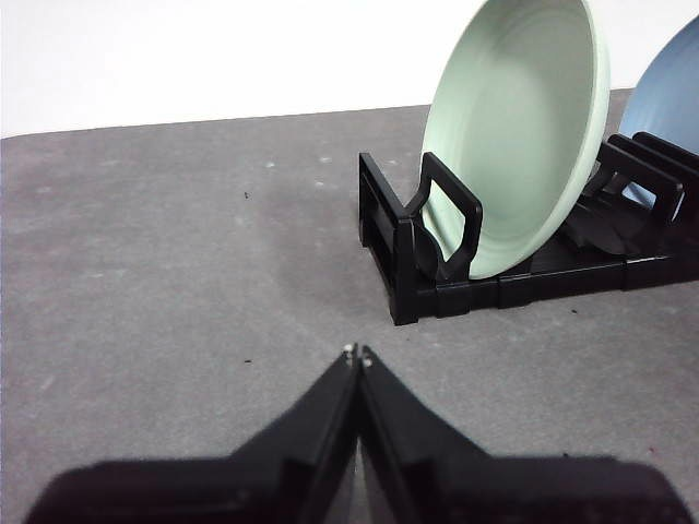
Does the point at (x=315, y=182) fall at a range of less than 110 centimetres from the camera? yes
At what distance from the camera does the point at (x=323, y=284) appear? No need to be exact. Say it as you would aloud. thirty-seven centimetres
what is distance of the point at (x=56, y=430) to the camera
No need to be exact. Say it as you would aloud. twenty-six centimetres
Distance from the point at (x=414, y=88) to the point at (x=382, y=337)? No need to be exact. Say it as you would aloud. fifty-five centimetres
How far away does the point at (x=414, y=88) sit from the point where this was shot? No need to be exact. Say it as you would aloud. seventy-six centimetres
please estimate depth for the point at (x=318, y=21)
No need to be exact. Say it as you would aloud. sixty-nine centimetres
Checking: how far is the point at (x=622, y=214) from my camera right now? No need to be exact. Say it as you would aloud. thirty-nine centimetres
